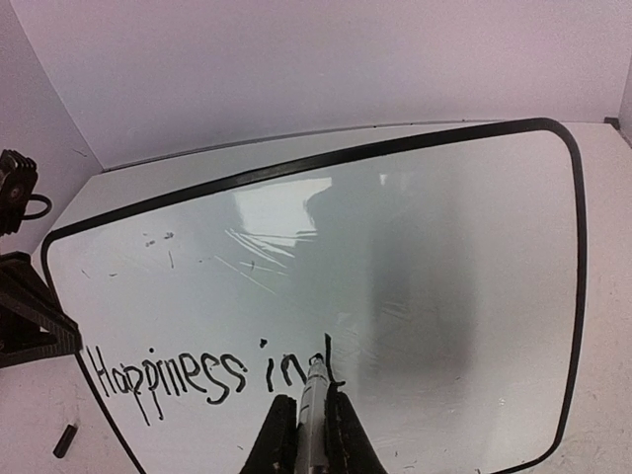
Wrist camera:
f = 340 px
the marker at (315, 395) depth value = 3.5 in
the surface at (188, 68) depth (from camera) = 21.7 in
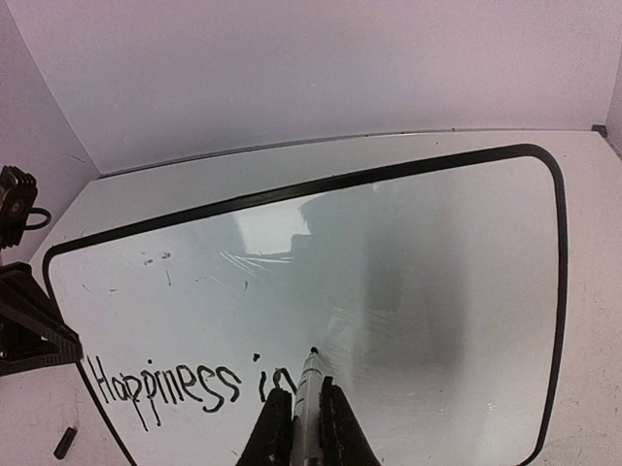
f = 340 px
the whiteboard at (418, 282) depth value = 5.8 in
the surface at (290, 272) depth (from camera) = 6.0 in
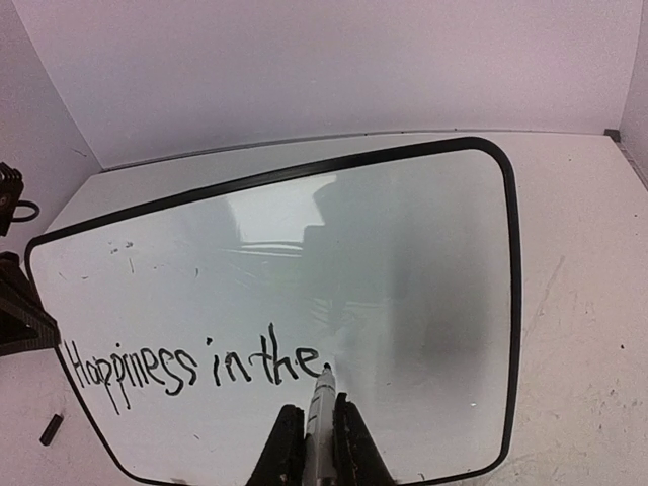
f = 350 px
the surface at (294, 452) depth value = 2.6 in
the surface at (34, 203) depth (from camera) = 24.8 in
